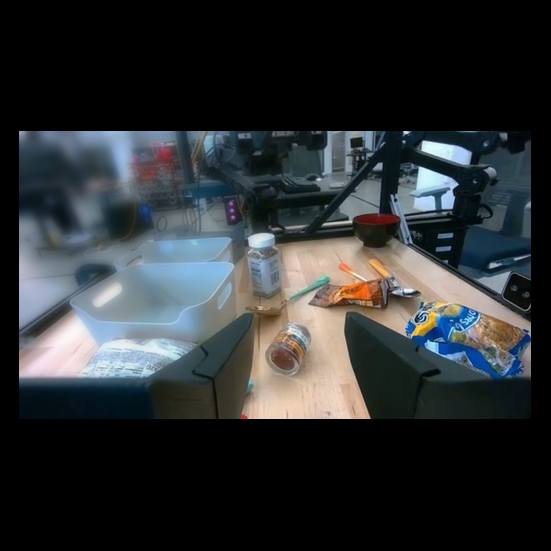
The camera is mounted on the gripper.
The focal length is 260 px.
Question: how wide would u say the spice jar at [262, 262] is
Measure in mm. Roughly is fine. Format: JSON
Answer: {"estimate_mm": 54}

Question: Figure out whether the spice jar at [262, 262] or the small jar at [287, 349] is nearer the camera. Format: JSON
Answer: {"estimate": "small jar"}

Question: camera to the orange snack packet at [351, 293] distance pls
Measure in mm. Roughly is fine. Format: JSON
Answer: {"estimate_mm": 410}

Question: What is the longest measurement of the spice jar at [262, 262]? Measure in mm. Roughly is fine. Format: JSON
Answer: {"estimate_mm": 112}

